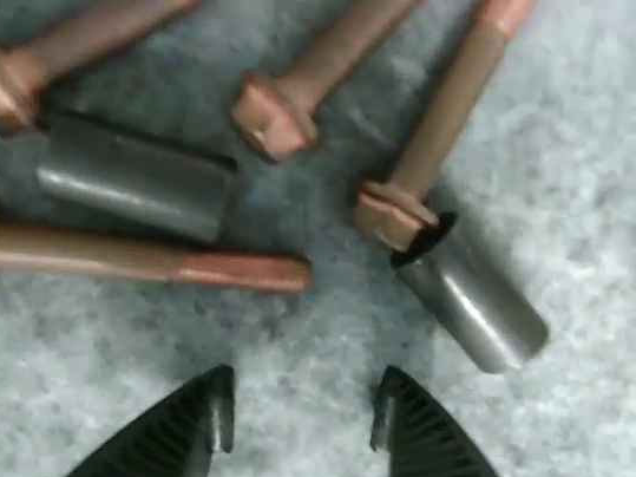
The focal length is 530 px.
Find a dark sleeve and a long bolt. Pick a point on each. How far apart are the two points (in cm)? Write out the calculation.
Dark sleeve: pixel (137, 177), depth ≈ 10.3 cm
Long bolt: pixel (106, 250), depth ≈ 11.0 cm
Difference in the image plane ≈ 1.6 cm
Depth difference = 11.0 − 10.3 = 0.7 cm
Total distance = √(difference in the image plane² + depth difference²) = √(1.6² + 0.7²) = 1.7 cm
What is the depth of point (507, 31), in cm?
11.0
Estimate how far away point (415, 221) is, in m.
0.108
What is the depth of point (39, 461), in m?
0.126
